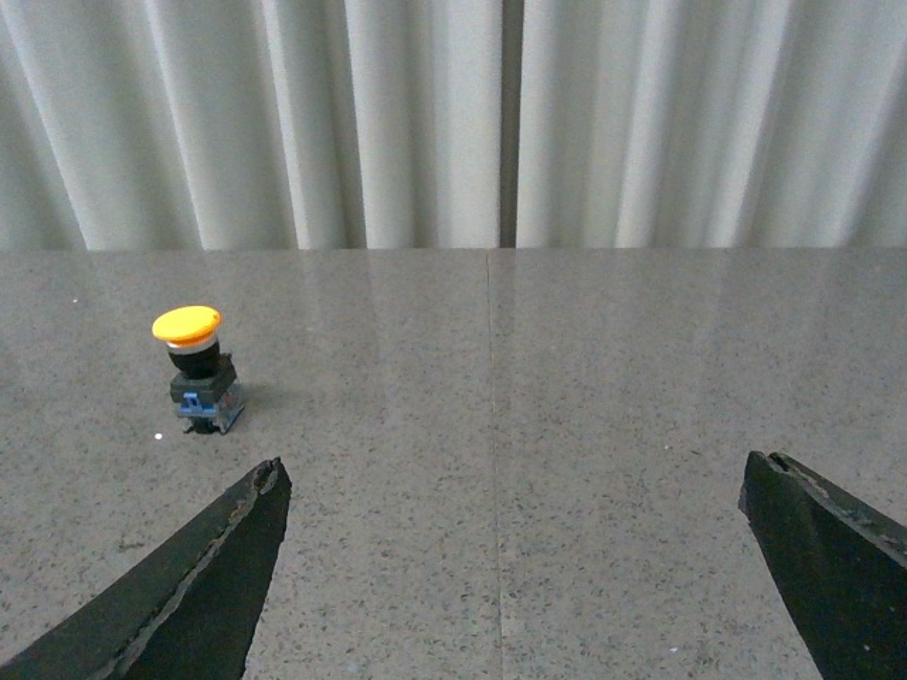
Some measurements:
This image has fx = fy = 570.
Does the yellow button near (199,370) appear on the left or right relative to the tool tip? left
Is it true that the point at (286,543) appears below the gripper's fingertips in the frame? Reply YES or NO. YES
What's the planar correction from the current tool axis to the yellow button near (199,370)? left by 164 millimeters, then down by 114 millimeters
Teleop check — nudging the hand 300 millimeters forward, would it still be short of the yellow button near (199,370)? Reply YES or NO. NO
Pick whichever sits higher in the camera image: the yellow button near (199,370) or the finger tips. the yellow button near (199,370)
